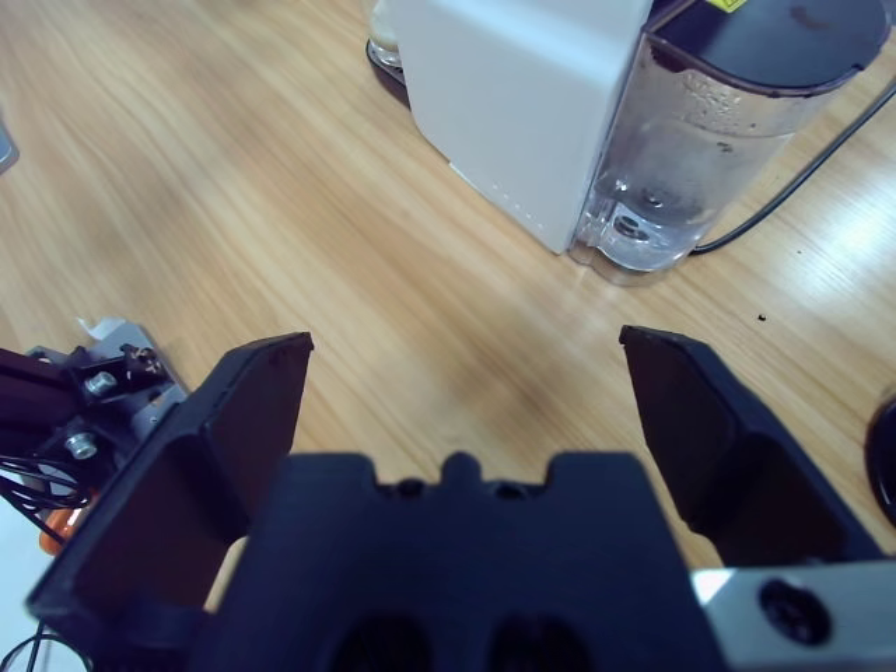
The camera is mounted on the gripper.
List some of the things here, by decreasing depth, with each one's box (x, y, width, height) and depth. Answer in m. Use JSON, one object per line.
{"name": "white coffee machine", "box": [368, 0, 521, 274], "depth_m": 0.202}
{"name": "black round object", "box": [648, 0, 242, 95], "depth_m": 0.151}

